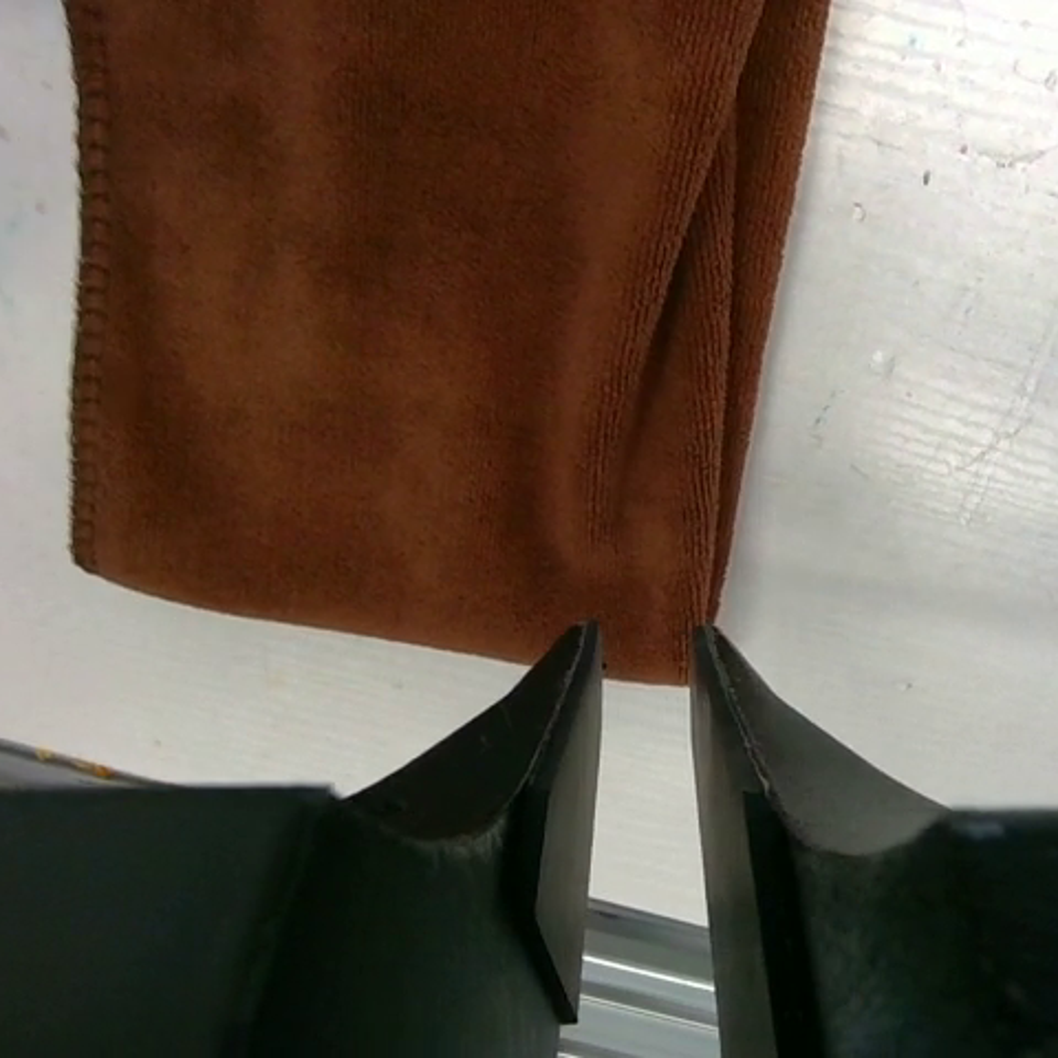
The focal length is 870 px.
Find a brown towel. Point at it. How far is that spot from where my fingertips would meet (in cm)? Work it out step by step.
Where the fingertips would meet: pixel (644, 647), depth ≈ 14.9 cm
Brown towel: pixel (430, 265), depth ≈ 17.5 cm
Forward = object depth - fingertip depth = 17.5 - 14.9 = 2.6 cm
Right of the fingertips ≈ -4.4 cm
Down from the fingertips ≈ -7.4 cm
Total distance = √(forward² + right² + down²) = √(2.6² + (-4.4)² + (-7.4)²) = 9.0 cm
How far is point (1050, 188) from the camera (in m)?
0.165
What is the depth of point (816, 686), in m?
0.217
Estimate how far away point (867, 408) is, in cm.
18.7
